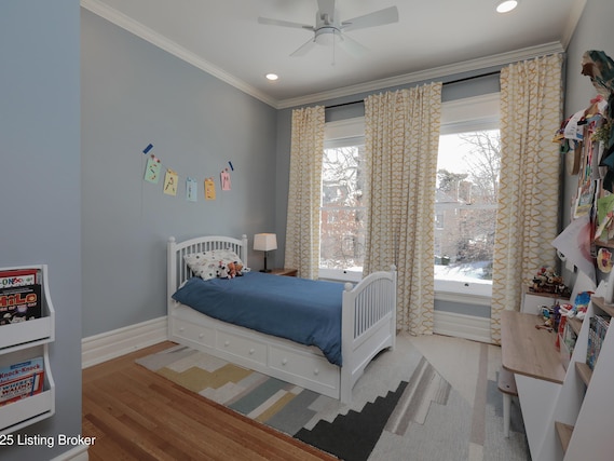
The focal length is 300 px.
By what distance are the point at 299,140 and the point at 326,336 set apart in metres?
2.95

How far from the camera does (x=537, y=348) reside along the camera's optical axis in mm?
1651

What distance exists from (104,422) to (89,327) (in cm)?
100

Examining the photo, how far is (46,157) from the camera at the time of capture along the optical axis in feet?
4.52

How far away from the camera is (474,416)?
1.89m

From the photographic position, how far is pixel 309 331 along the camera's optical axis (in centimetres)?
210

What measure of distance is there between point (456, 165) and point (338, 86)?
180 centimetres

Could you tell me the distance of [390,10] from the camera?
6.66 feet

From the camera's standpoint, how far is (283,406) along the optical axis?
200cm

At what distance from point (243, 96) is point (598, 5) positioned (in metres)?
3.41

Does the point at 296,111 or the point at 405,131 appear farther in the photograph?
the point at 296,111

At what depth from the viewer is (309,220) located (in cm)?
413

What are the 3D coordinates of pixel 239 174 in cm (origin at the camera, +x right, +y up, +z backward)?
(-87, 73, -391)

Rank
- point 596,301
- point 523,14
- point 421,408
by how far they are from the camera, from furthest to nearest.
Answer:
point 523,14, point 421,408, point 596,301

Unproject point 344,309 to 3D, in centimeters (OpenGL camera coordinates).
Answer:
(26, -53, -201)

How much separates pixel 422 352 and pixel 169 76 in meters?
3.70

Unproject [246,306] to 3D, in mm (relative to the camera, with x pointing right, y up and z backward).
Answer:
(-492, -620, -2488)

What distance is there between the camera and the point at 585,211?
1768 mm

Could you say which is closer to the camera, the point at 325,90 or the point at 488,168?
the point at 488,168

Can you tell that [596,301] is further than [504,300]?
No

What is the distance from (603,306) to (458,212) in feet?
7.88

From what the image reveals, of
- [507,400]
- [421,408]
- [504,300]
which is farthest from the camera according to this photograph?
[504,300]

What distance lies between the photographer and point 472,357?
2.72 meters
